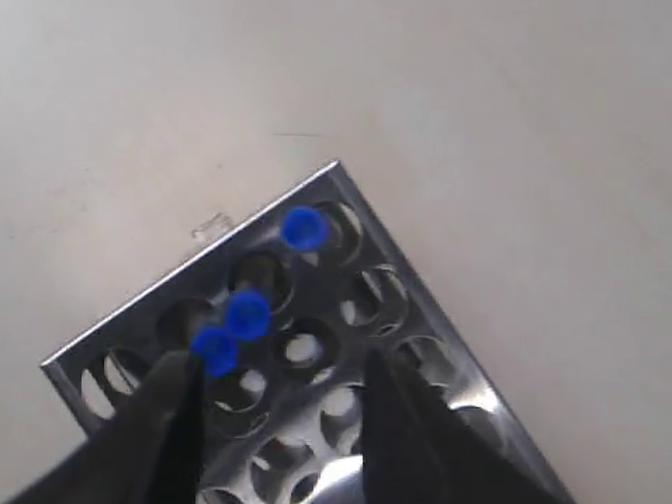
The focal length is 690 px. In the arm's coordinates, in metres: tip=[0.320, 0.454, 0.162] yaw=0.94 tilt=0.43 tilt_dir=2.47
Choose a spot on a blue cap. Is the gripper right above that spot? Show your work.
Blue cap: pixel (245, 308)
Going straight down, the gripper lands at: (275, 341)
Offset right in the picture ≈ -0.009 m
Offset up in the picture ≈ 0.012 m
Picture right, in the arm's axes = (cos(yaw), sin(yaw)) = (cos(0.94), sin(0.94)) = (0.590, 0.808)
Picture up, in the arm's axes = (-sin(yaw), cos(yaw)) = (-0.808, 0.590)
Move = offset right × picture right + offset up × picture up = -0.009 × (0.590, 0.808) + 0.012 × (-0.808, 0.590) = (-0.015, 0.000) m
New position = tip + move = (0.320, 0.454) + (-0.015, 0.000) = (0.305, 0.454) m
Length of the move = √((-0.015)² + 0.000²) = 0.015 m
Lined up (within 0.02 m)? 0.015 < 0.02, so yes
